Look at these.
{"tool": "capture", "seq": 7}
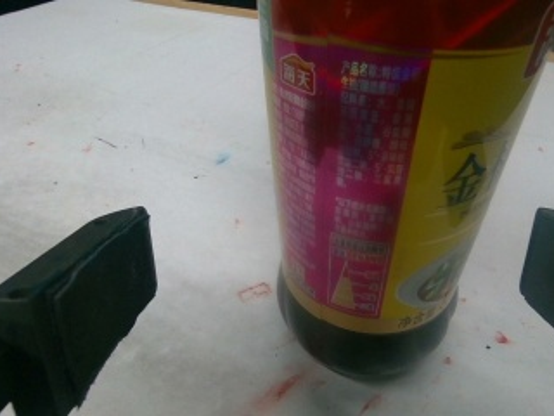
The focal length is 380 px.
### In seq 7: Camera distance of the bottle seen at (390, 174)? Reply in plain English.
It's about 0.074 m away.

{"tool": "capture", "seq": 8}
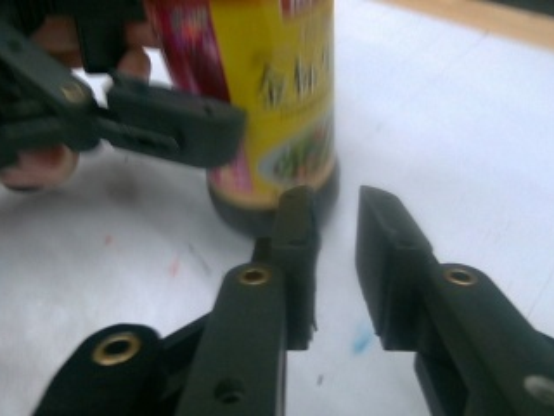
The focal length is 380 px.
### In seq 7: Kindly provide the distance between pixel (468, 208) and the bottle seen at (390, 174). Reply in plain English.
About 0.023 m apart.

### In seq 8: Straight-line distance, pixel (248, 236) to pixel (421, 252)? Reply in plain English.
Close to 0.116 m.

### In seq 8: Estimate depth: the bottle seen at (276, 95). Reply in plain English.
Its depth is about 0.122 m.

